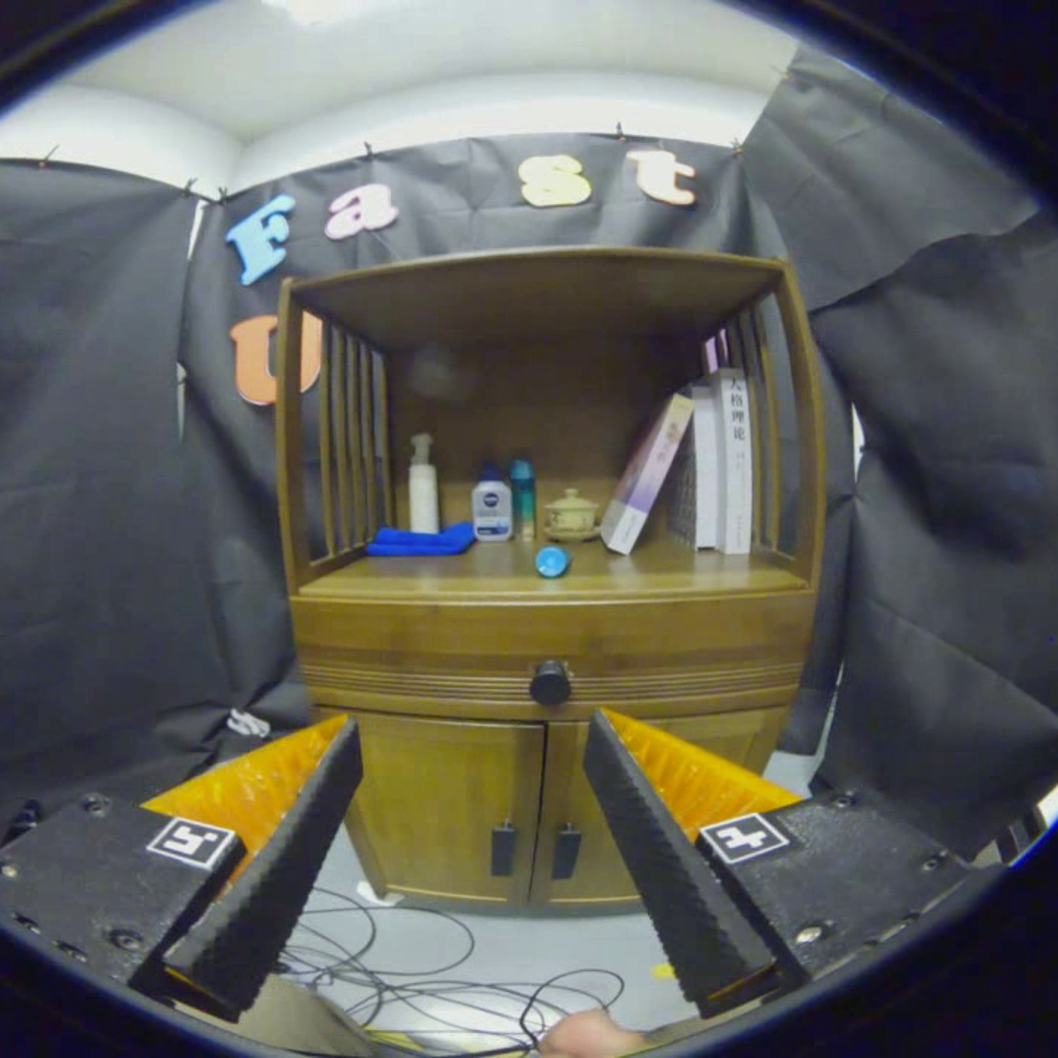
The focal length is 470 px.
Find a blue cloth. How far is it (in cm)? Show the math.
Position in the image: (451, 541)
Edges: (369, 544), (473, 537)
Size in pixels = √((473 - 369)² + (544 - 537)²) = 104 px
Real size ≈ 14.9 cm
Distance from the camera = focal length · real size / size in pixels = 470 · 14.9 / 104 = 67.3 cm
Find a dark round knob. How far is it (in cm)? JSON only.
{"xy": [550, 688], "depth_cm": 40.0}
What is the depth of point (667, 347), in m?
0.690
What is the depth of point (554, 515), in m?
0.690
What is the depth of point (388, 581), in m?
0.518
